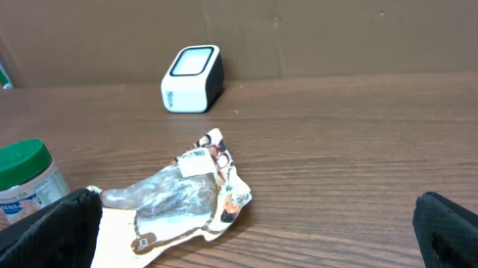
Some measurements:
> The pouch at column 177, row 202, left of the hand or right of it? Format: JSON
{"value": "left"}
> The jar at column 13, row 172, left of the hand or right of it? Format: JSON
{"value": "left"}
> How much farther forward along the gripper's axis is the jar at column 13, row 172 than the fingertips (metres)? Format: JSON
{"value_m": 0.197}
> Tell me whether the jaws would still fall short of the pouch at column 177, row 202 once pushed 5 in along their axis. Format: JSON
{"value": true}
